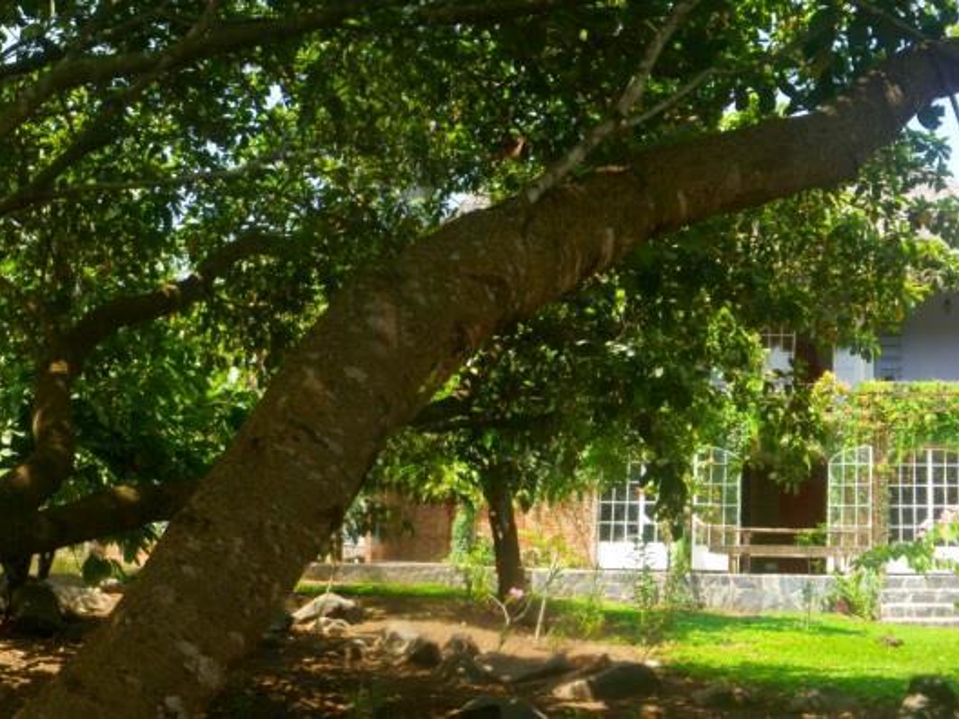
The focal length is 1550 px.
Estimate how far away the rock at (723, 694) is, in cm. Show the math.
Edge pixels: (692, 696), (749, 696)
Real size ≈ 32.7 cm
Size in pixels = 749 - 692 = 57 px
Distance = focal length * real size / size in pixels = 1550 * 32.7 / 57 = 889.2 cm
